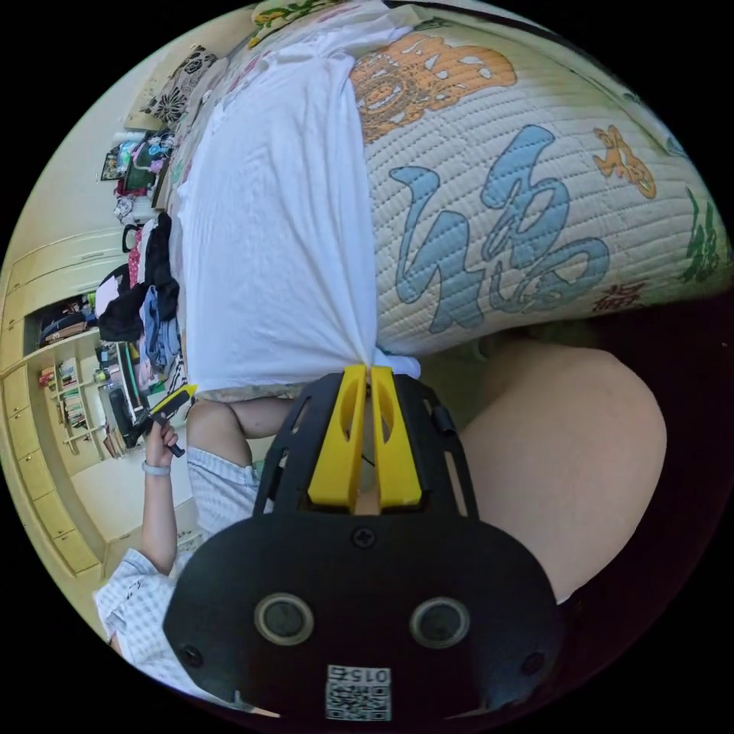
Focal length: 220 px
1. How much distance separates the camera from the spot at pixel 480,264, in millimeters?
Around 117 mm.
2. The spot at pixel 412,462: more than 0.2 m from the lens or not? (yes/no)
no
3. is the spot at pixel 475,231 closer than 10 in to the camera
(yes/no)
yes
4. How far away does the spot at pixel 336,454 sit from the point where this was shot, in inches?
Close to 2.9 in.
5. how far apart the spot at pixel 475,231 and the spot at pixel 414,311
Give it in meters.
Approximately 0.077 m.
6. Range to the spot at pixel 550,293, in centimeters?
11.6 cm from the camera.
